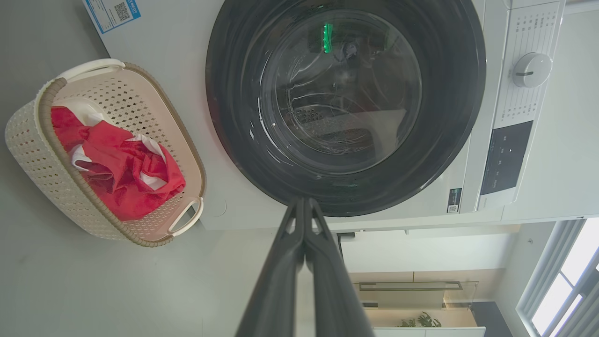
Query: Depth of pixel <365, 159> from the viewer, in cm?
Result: 48.5 cm
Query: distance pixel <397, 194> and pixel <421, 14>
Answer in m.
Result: 0.304 m
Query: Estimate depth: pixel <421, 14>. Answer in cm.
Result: 32.6 cm
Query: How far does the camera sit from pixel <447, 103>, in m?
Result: 0.375 m
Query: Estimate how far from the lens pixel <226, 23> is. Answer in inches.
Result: 14.0 in
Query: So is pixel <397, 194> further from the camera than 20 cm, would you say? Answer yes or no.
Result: yes
